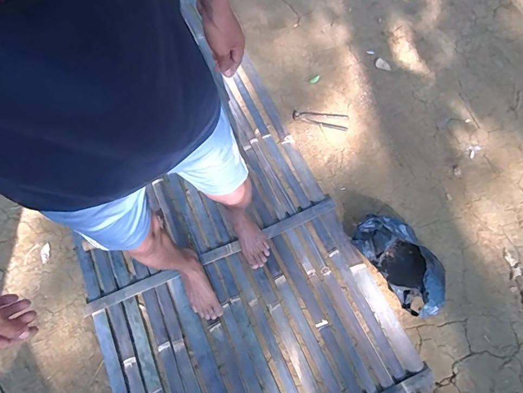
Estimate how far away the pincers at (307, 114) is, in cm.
145.9
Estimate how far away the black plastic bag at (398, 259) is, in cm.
115.3
